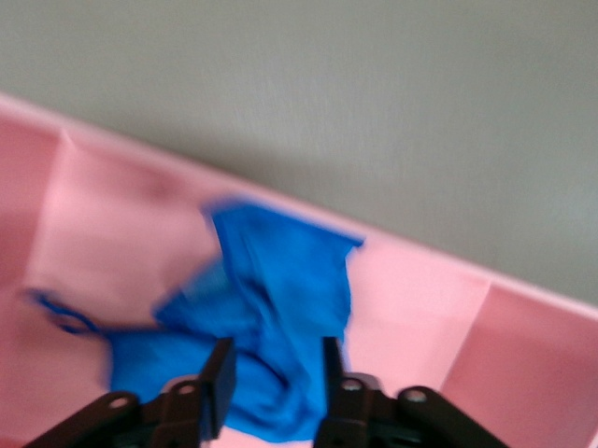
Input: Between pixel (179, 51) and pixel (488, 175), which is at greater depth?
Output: pixel (488, 175)
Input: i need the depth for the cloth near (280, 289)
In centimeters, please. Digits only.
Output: 19.8
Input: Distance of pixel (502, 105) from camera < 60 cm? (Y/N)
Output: Y
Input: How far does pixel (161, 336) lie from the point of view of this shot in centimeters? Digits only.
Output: 22.5
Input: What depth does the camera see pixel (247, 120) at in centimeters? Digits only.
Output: 21.9
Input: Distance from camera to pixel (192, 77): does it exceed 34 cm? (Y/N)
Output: N
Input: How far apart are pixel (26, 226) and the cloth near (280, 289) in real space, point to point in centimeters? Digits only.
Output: 15.1
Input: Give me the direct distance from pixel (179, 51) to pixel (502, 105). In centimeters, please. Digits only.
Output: 20.6
